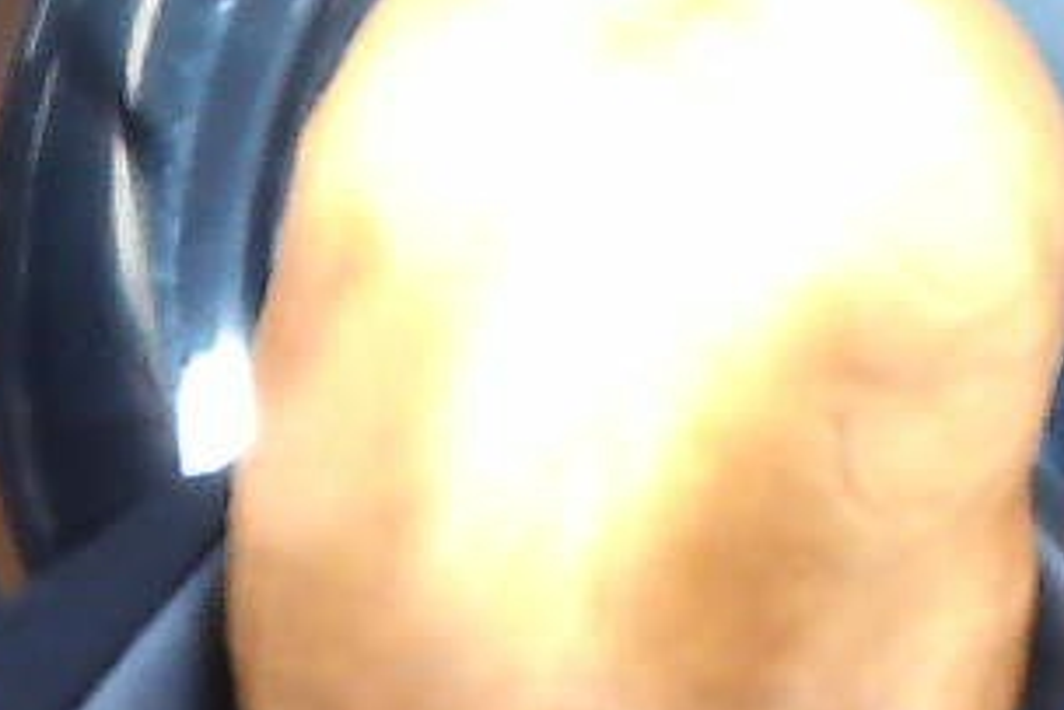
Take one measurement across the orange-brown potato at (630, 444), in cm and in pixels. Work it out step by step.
True size ~ 4.8 cm
Endpoints: (257, 400), (1029, 491)
Size in pixels = sqrt((1029 - 257)**2 + (491 - 400)**2) = 777 px
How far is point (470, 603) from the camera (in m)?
0.083
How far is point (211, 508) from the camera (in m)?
0.109
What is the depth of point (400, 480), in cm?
8.5
